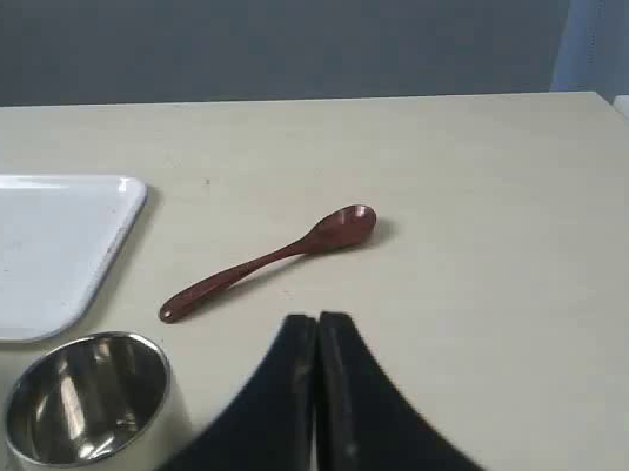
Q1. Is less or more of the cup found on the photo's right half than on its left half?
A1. Less.

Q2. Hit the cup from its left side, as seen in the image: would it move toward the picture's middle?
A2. Yes.

